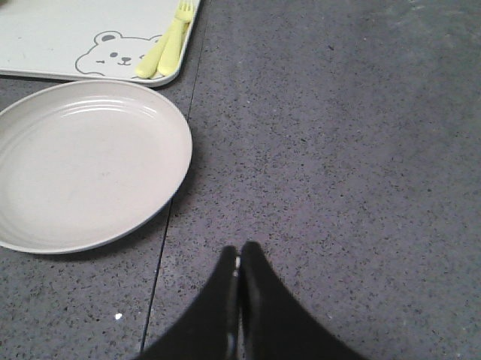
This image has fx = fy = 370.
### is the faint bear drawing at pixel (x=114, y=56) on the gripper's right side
No

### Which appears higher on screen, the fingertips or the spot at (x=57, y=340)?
The fingertips

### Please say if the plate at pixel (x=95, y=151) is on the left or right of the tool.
Left

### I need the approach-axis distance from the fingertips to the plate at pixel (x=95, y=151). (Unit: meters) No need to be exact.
Around 0.24 m

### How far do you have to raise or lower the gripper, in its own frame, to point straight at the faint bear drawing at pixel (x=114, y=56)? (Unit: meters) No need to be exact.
Up 0.04 m

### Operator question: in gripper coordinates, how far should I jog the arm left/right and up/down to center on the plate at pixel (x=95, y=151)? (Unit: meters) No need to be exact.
Left 0.14 m, down 0.04 m

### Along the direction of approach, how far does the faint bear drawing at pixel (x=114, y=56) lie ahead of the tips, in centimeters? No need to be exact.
Around 38 cm

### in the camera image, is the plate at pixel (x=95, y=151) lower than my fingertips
No

